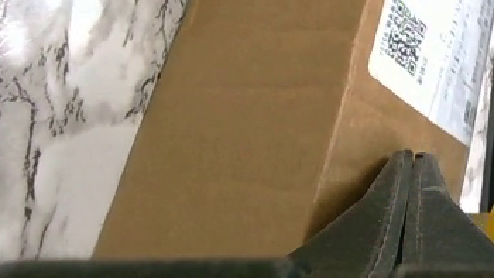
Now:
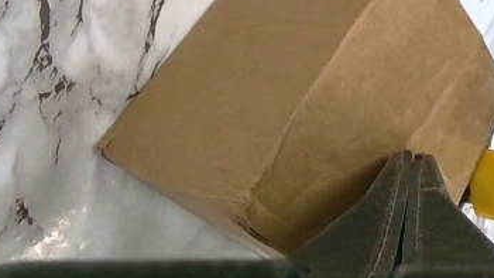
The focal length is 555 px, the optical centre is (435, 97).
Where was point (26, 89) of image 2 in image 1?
out of view
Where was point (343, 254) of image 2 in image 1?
on the gripper
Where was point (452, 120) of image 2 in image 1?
hidden
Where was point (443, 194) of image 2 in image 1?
on the gripper
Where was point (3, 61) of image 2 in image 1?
out of view
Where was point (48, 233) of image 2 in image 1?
out of view
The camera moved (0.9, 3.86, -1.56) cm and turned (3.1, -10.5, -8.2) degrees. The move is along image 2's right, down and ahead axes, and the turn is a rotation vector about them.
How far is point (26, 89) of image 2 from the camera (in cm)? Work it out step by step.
In image 1: out of view, so can't triangulate
Depth by eye: about 14.3 cm
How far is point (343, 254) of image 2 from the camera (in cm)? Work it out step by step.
In image 1: it moves with the camera, so can't triangulate
Depth by eye: about 8.1 cm
